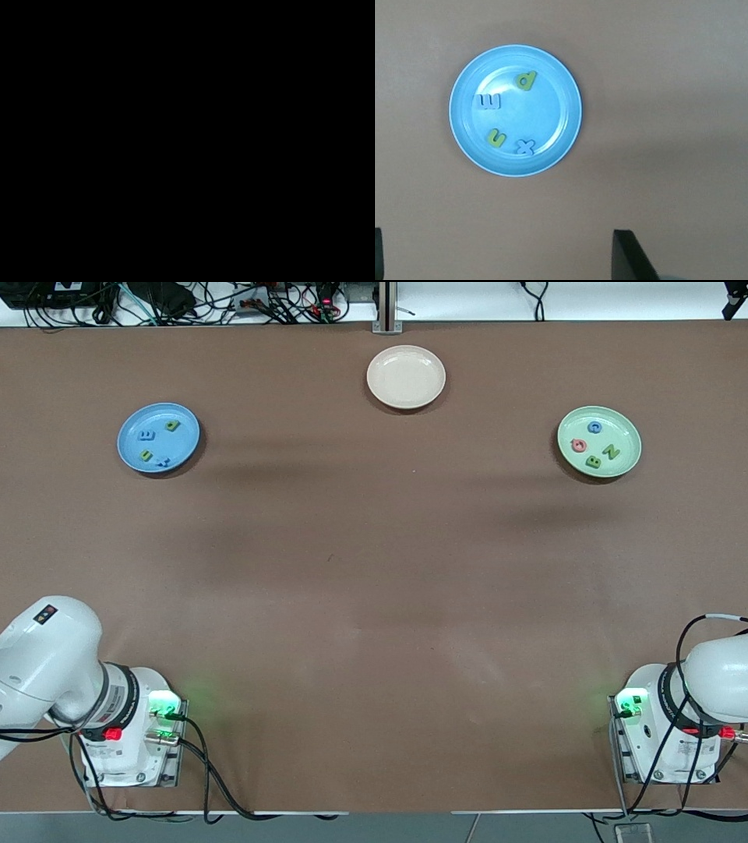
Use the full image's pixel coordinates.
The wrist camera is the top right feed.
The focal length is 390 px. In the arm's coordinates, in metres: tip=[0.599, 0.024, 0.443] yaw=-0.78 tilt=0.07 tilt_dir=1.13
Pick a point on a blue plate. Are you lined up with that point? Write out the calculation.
Blue plate: at (554, 111)
Where the gripper would land: (522, 138)
Gap right in the image: about 0.049 m
Gap up in the image: about 0.041 m
Image right, in the arm's axes = (cos(yaw), sin(yaw)) = (cos(-0.78), sin(-0.78)) = (0.711, -0.703)
Image up, in the arm's axes = (-sin(yaw), cos(yaw)) = (0.703, 0.711)
Move = gap right * image right + gap up * image up = 0.049 * (0.711, -0.703) + 0.041 * (0.703, 0.711) = (0.064, -0.005) m
Target = tip + move = (0.599, 0.024) + (0.064, -0.005) = (0.663, 0.019) m
Distance to move = sqrt(0.064^2 + (-0.005)^2) = 0.064 m
Lined up (within 0.02 m)? 0.064 >= 0.02, so no
